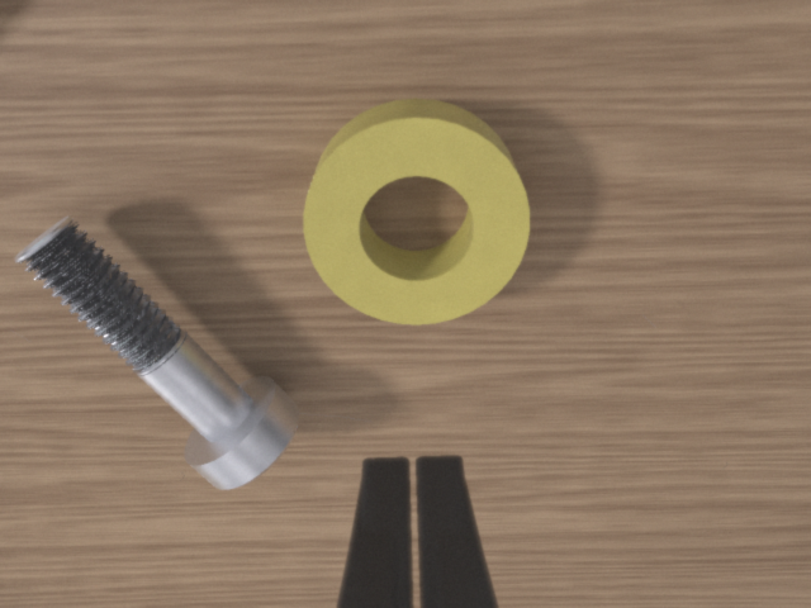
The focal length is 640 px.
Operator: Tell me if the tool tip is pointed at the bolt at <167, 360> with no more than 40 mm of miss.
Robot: No.
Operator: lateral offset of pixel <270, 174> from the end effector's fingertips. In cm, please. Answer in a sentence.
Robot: For the fingers to line up with pixel <270, 174>, the hand should shift 4.0 cm left.
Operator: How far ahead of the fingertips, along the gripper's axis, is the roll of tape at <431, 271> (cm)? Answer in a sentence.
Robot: The along-axis distance from the fingertips to the roll of tape at <431, 271> works out to 9.0 cm.
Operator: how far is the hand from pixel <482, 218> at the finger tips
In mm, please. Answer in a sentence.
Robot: The gap between the jaw tips and pixel <482, 218> is about 89 mm.
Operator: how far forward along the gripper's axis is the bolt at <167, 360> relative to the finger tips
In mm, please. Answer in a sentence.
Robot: The forward distance from the fingertips along the gripper's pointing direction to the bolt at <167, 360> is 79 mm.
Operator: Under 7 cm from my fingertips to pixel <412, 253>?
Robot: No.
